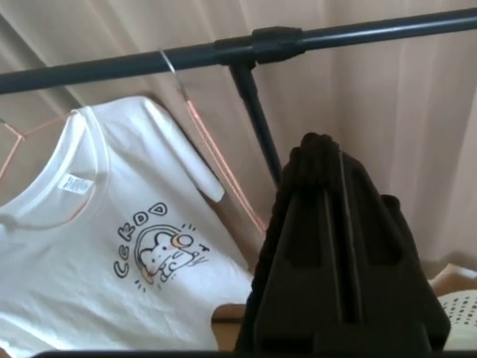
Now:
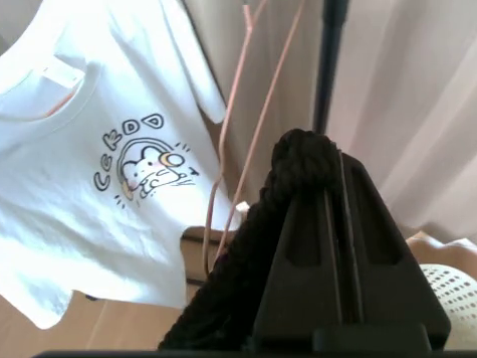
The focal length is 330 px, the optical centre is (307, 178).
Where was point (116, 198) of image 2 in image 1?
[137, 283]
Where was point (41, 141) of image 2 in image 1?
[66, 241]
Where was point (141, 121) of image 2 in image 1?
[148, 211]
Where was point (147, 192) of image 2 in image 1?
[167, 276]
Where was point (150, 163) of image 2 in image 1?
[164, 248]
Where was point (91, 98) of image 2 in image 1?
[103, 200]
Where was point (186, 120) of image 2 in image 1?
[188, 203]
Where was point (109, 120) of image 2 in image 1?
[122, 215]
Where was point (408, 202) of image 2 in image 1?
[422, 234]
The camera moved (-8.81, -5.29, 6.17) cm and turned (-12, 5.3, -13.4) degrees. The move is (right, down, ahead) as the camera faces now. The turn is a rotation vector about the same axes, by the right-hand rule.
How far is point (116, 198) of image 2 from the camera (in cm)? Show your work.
Same point in image 1: (137, 283)
Lens distortion: small
Corrected for the turn = (137, 283) rotated by (12, -5.3, 13.4) degrees = (90, 169)
Shift in y = 169 - 198 = -29 px
Pixels from centre = 169 - 178 = -9 px
Depth = (focal length * move down - pixels from centre * move ahead) / shift = (330 * (-5.29) - (-9) * 6.17) / (-29) = (-1745.7 - (-55.53)) / (-29) = -1690.17 / (-29) = 58.3 cm
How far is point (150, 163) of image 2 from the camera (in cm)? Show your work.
Same point in image 1: (164, 248)
Lens distortion: small
Corrected for the turn = (164, 248) rotated by (12, -5.3, 13.4) degrees = (123, 140)
Shift in x = 123 - 150 = -27 px
Pixels from centre = 123 - 307 = -184 px
Depth = (focal length * move right - pixels from centre * move ahead) / shift = (330 * (-8.81) - (-184) * 6.17) / (-27) = (-2907.3 - (-1135.28)) / (-27) = -1772.02 / (-27) = 65.6 cm
